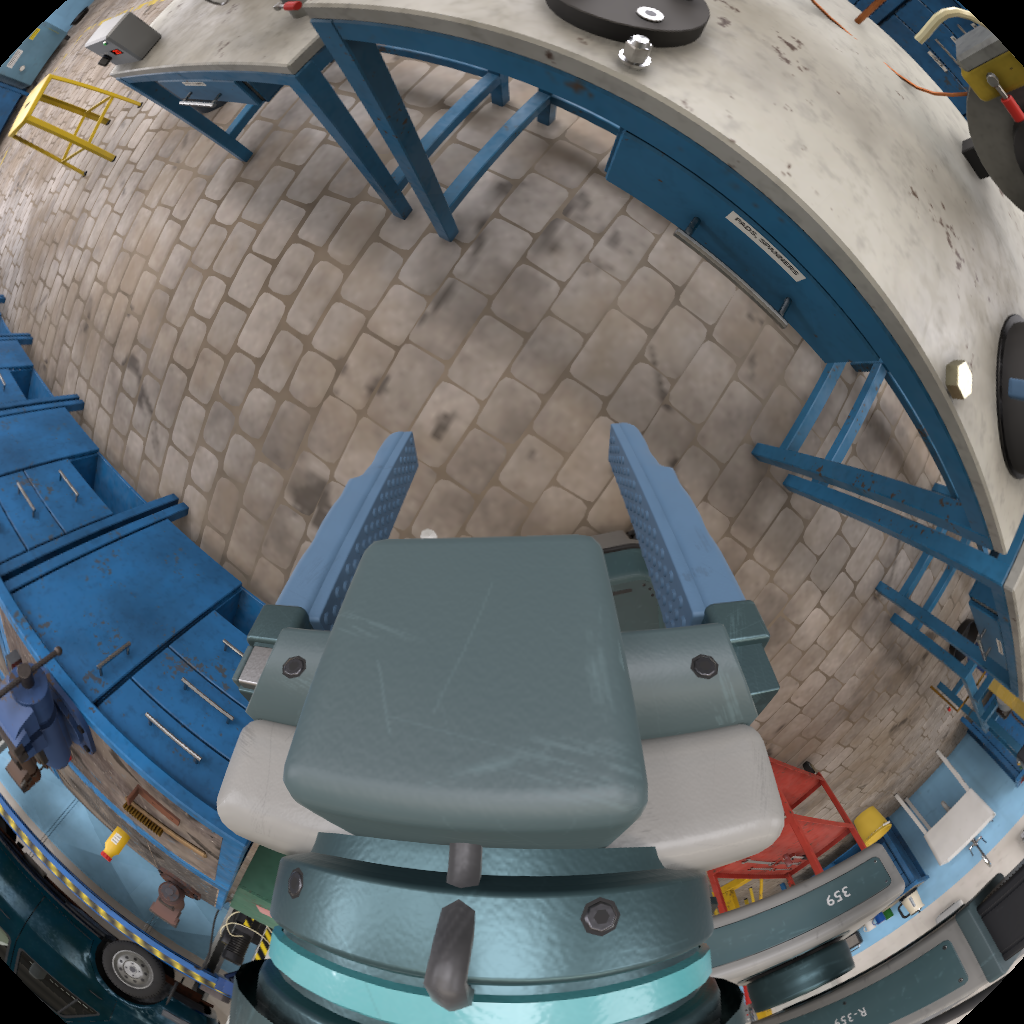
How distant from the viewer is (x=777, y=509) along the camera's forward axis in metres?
1.129

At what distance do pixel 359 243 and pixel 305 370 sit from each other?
1.358 ft

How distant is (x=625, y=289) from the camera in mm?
983

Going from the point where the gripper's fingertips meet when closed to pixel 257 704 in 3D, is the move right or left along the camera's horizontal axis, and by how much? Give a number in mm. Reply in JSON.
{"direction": "left", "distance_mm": 41}

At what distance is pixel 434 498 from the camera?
115.5 centimetres

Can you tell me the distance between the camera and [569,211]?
92.3 cm

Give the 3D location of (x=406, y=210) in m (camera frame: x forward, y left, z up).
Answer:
(0.905, 0.296, 0.847)

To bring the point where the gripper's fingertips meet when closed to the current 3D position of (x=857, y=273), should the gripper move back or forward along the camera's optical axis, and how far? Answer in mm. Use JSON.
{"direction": "forward", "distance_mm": 57}

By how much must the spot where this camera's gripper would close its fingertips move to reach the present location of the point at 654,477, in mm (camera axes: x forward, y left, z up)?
(-44, -45, -17)

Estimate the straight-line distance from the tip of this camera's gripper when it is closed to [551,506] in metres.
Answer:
0.992

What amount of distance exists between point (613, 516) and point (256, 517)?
3.788ft

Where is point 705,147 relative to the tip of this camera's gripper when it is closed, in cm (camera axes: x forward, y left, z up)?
(5.1, -16.2, 27.7)

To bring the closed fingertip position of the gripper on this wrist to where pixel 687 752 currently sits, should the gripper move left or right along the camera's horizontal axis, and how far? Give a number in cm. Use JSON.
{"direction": "right", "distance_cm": 2.4}

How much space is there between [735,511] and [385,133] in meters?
1.293

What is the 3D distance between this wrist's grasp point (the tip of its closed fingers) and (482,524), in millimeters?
1011

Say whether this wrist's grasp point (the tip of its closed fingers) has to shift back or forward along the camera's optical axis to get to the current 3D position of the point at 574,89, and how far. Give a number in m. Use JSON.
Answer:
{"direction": "forward", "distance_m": 0.056}

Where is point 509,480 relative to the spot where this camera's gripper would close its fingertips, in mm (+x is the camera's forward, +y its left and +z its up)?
(969, 7, 60)

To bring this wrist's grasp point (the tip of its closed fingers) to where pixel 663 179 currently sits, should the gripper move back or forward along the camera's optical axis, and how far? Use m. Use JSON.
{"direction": "forward", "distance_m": 0.129}

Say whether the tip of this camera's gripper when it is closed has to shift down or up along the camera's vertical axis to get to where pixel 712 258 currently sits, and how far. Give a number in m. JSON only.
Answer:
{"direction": "up", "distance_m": 0.236}

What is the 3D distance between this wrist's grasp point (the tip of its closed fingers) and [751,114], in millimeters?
367
